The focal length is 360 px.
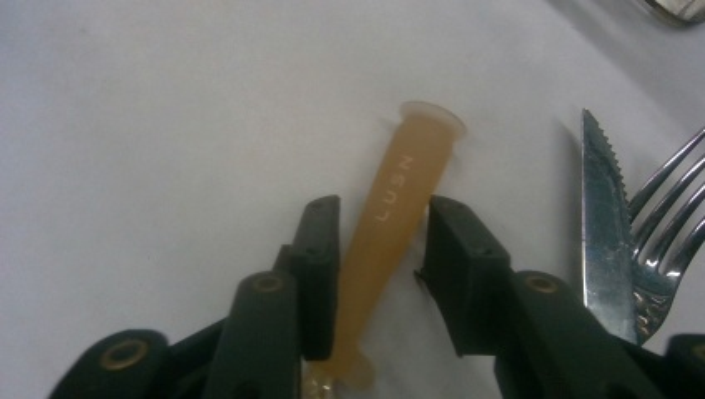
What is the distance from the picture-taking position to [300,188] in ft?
0.383

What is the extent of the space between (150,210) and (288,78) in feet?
0.206

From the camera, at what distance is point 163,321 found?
10.9cm

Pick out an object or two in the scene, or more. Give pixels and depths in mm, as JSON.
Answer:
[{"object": "amber handle", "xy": [391, 225], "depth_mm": 100}]

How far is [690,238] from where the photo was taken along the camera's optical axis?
0.107 metres

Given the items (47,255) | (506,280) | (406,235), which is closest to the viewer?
(506,280)

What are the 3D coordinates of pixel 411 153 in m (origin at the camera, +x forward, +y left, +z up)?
(0.106, -0.017, 0.013)

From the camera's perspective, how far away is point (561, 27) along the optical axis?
12.7cm

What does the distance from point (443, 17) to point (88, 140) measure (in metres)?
0.129

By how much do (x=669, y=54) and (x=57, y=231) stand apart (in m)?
0.213

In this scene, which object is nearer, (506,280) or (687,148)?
(506,280)

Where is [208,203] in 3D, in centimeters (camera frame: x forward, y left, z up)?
(11.6, 4.6, -0.1)

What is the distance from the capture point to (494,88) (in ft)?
0.403

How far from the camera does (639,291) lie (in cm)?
10.6

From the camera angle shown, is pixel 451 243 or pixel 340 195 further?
pixel 340 195

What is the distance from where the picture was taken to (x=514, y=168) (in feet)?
0.385

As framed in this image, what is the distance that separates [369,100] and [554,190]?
67 mm

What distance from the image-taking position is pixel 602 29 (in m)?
0.127
